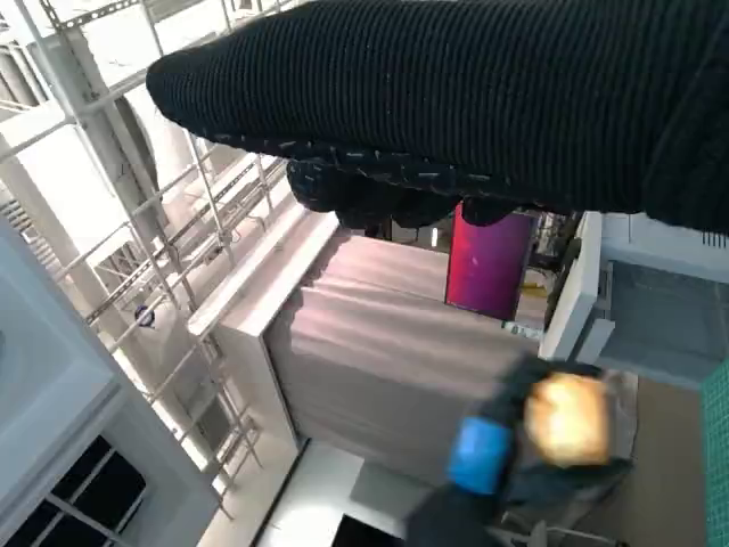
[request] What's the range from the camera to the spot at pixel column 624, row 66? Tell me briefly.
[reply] Somewhere near 5.6 cm.
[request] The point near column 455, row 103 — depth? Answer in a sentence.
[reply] I'd estimate 6.4 cm.
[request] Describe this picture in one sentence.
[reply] A tilted, partly blurry indoor view shows a black ribbed object across the top, a white wire grid on the left, pale furniture and a grey curtain-like surface in the middle, and a pink and purple screen-like panel behind.
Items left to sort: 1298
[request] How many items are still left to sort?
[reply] 1298 items
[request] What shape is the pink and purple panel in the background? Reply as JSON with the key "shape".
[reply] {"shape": "rectangle"}
